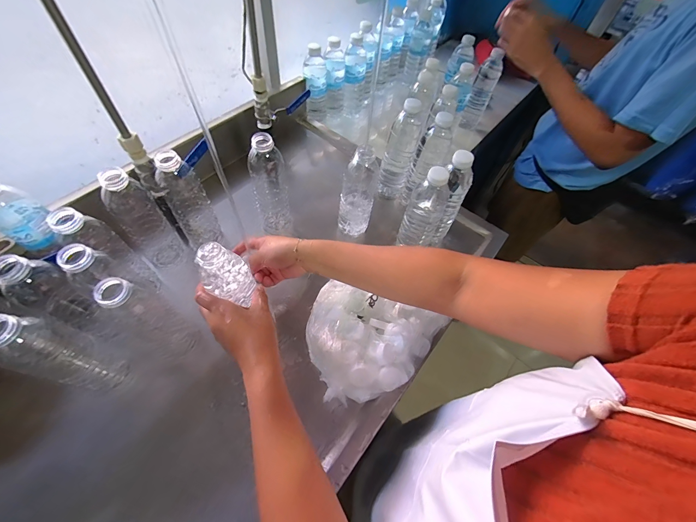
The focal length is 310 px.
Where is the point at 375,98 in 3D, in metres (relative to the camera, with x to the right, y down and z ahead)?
(0.088, -0.523, 0.984)

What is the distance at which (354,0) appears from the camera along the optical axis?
779mm

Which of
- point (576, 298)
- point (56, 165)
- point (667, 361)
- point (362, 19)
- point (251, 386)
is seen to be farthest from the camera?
point (362, 19)

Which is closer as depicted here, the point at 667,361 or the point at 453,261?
the point at 667,361

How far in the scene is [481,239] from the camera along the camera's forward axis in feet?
2.17

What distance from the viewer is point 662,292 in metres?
0.22

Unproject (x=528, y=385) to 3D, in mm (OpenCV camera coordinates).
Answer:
(168, 116, 285)

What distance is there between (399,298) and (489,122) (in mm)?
815

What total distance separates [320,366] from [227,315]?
0.17 m

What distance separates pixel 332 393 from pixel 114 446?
1.032 feet

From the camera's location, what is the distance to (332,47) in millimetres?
749

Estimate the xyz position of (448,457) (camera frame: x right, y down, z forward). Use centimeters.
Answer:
(8.6, 16.8, 26.1)

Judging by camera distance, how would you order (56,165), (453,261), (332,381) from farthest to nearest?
(56,165), (332,381), (453,261)

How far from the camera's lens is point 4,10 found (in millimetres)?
419

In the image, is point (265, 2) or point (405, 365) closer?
point (405, 365)

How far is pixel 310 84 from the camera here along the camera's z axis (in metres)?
0.76

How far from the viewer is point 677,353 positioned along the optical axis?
0.19m

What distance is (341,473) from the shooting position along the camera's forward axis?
1.388 feet

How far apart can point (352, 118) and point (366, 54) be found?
0.549 ft

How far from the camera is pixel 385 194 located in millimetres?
704

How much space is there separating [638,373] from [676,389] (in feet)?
0.08

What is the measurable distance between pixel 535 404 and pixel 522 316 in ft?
0.26

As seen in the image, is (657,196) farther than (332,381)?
Yes
